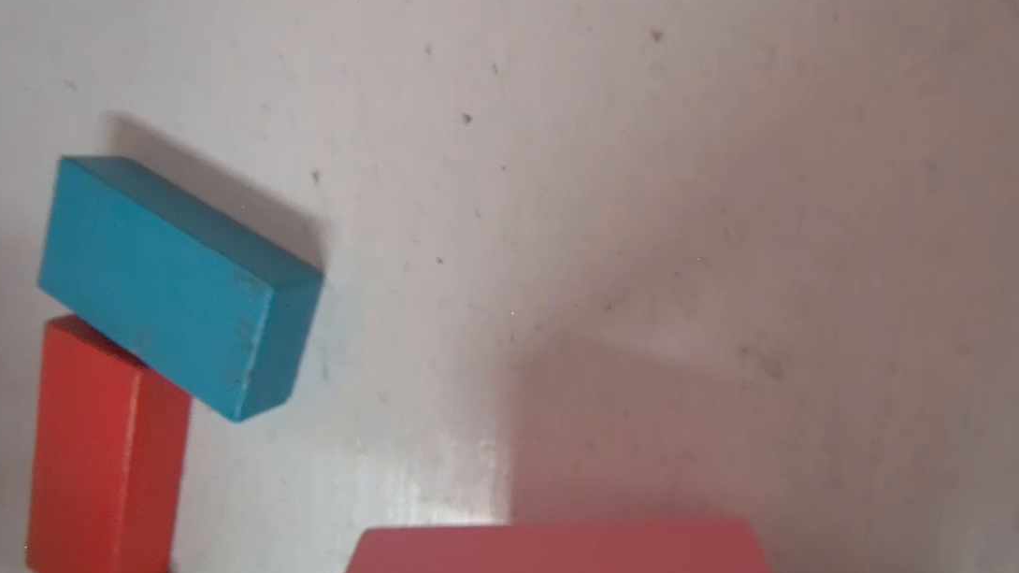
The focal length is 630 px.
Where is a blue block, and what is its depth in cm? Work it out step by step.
Pixel: (198, 293)
Edges: (51, 213), (299, 359)
Size in the image = sqrt((299 - 51)^2 + (359 - 213)^2) = 288 px
Real size ≈ 6.0 cm
Distance from the camera = focal length * real size / size in the image = 630 * 6.0 / 288 = 13.1 cm
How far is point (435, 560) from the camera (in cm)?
8.7
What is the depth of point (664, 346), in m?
0.109
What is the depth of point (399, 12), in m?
0.114
